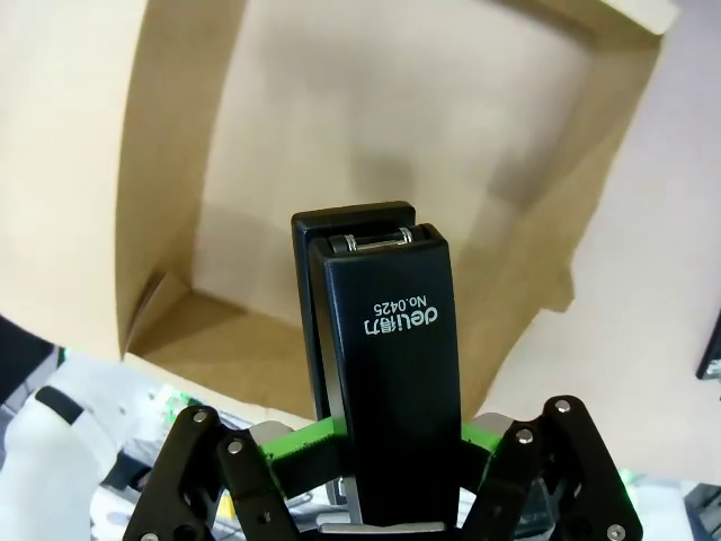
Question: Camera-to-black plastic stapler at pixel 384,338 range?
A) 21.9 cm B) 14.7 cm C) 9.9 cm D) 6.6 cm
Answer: C

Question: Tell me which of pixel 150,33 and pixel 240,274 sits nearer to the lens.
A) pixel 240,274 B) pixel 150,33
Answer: B

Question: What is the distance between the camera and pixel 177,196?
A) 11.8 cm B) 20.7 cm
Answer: B

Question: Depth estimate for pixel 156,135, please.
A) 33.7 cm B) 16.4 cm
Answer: B

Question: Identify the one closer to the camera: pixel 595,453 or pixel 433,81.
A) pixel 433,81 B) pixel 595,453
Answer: B

